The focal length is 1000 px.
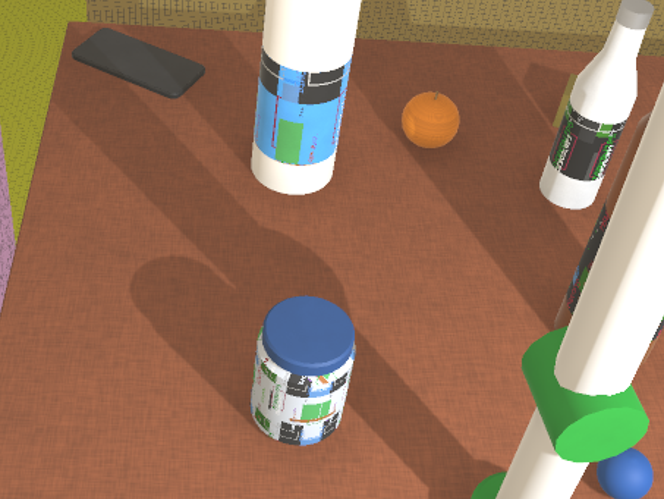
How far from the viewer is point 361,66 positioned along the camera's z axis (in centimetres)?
121.7

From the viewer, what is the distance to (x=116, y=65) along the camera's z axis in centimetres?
114.5

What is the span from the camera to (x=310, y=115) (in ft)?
3.165

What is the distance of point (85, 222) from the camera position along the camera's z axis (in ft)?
3.185

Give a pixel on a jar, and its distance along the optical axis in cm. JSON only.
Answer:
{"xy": [302, 370], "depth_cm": 75.3}

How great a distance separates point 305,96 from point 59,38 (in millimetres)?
1978

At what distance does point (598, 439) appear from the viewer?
0.641m

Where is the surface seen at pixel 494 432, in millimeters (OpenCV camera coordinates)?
(137, 153, 859)

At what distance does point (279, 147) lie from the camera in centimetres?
99.7

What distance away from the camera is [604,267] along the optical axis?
0.566 m

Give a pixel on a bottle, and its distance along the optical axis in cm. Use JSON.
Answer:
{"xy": [597, 112], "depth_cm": 98.8}

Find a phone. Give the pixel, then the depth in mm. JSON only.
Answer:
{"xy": [139, 63], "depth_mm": 1152}

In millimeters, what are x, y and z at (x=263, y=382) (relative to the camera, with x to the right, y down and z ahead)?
(-54, 104, 784)

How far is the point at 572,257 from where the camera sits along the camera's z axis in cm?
102.3
